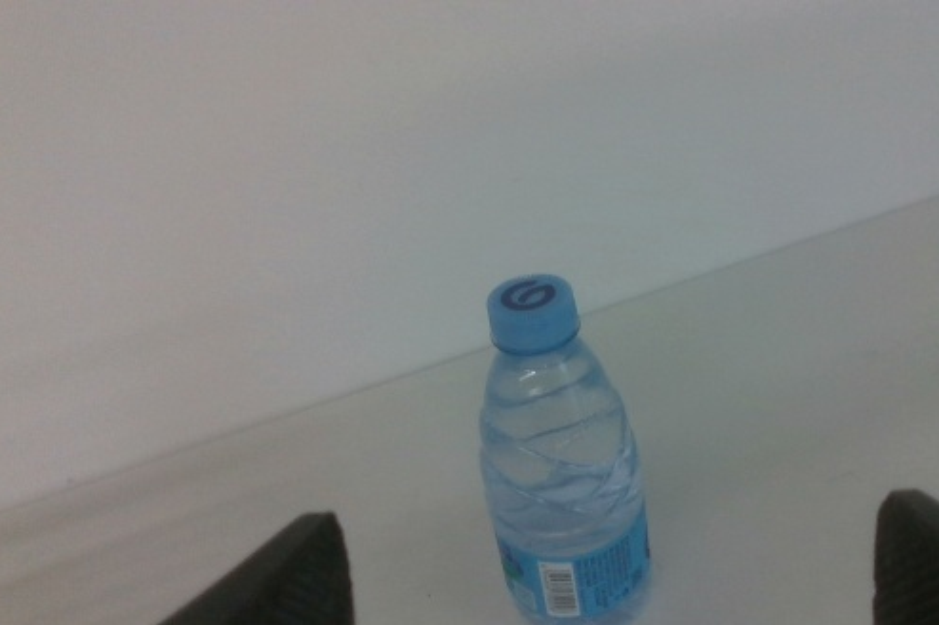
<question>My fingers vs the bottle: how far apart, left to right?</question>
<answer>14 millimetres to the left.</answer>
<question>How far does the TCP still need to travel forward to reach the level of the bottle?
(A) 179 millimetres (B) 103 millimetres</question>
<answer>(A) 179 millimetres</answer>
